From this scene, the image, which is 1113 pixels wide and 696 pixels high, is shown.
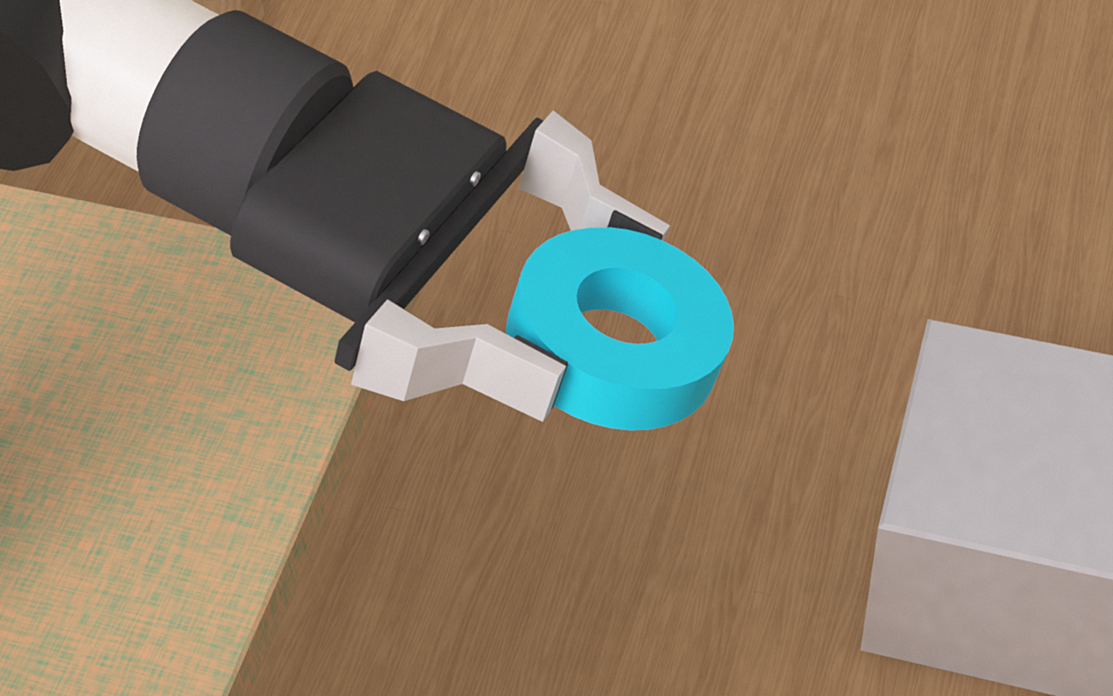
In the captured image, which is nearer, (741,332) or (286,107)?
(286,107)

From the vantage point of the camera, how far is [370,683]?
200.6 centimetres

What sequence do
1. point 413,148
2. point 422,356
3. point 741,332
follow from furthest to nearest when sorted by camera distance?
point 741,332 → point 413,148 → point 422,356

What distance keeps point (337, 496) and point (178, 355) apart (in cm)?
105.5

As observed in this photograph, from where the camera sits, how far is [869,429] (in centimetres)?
216.2

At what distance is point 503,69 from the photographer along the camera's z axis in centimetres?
251.5

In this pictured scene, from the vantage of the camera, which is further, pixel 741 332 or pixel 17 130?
pixel 741 332

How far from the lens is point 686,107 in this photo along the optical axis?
8.074 ft

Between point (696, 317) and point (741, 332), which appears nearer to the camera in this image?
point (696, 317)

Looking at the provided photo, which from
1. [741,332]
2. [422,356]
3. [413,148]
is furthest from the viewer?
[741,332]

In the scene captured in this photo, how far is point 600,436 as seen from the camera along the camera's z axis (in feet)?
7.130

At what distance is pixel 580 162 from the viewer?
665mm

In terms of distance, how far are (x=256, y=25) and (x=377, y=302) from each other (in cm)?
10.3

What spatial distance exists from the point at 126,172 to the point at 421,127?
1851mm

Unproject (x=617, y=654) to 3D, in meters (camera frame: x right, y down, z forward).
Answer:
(0.060, 0.302, 2.013)

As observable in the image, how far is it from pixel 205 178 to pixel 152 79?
1.38 inches

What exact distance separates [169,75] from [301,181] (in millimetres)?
52

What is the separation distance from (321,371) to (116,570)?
15.3cm

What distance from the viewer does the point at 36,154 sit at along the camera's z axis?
664 mm

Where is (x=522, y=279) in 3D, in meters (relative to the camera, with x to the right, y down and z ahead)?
(-0.010, -0.021, 0.624)

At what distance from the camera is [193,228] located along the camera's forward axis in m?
1.154

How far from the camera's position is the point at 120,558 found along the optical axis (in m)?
1.022

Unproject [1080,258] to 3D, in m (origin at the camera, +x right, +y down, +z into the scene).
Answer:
(0.587, -0.100, 2.290)
